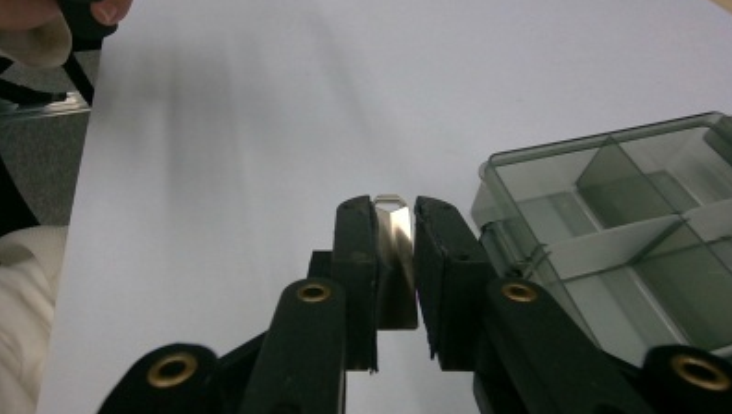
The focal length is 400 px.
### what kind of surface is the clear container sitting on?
a plain white tabletop

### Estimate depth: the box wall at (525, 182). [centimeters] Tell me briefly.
About 19.9 centimeters from the camera.

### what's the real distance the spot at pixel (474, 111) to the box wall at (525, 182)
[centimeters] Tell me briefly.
About 7.7 centimeters, straight-line.

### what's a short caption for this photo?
gripper holding a small shiny metal piece

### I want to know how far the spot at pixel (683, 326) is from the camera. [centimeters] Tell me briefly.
Roughly 17.4 centimeters from the viewpoint.

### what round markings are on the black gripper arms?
brass-coloured rings

